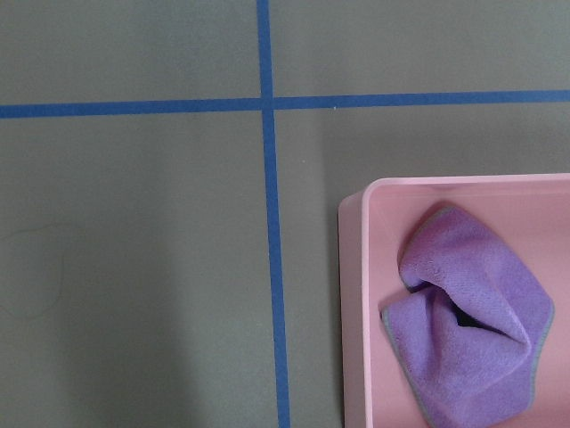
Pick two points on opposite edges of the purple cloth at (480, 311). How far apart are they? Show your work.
True span ≈ 13.5 cm
Opposite edges: (394, 351), (539, 284)
Span in the image = sqrt((539 - 394)^2 + (351 - 284)^2) = 160 px
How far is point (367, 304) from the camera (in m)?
0.255
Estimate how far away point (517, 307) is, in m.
0.344
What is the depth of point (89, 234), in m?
0.329
